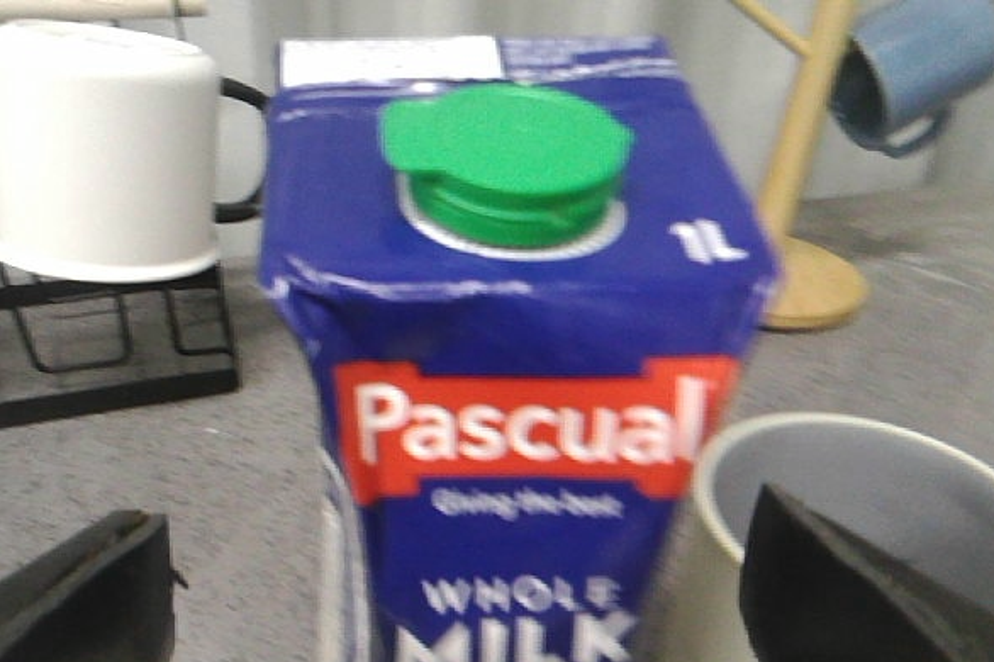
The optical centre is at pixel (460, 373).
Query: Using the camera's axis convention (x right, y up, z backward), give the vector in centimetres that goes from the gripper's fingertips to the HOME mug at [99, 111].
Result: (-13.3, 13.0, -19.5)
